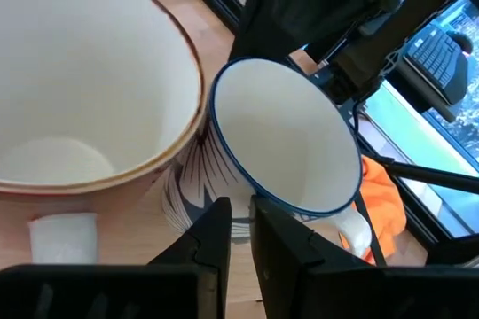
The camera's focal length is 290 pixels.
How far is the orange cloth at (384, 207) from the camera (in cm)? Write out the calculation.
True size: about 13.9 cm
Edge pixels: (366, 156), (395, 235)
Size in the image = sqrt((395 - 366)^2 + (235 - 156)^2) = 84 px
Depth = focal length * true size / size in the image = 290 * 13.9 / 84 = 48.0 cm
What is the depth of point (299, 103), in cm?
15.7
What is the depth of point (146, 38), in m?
0.121
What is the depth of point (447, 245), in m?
0.520
